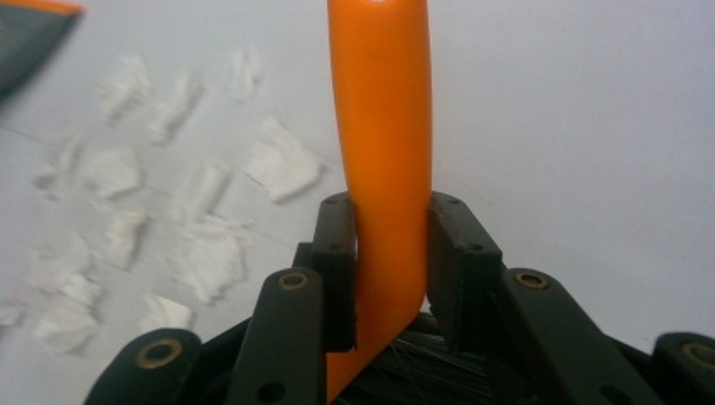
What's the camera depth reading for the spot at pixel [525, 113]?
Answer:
about 18.5 centimeters
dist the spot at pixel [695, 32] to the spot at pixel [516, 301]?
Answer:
about 19.3 centimeters
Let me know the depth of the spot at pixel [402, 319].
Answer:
about 10.8 centimeters
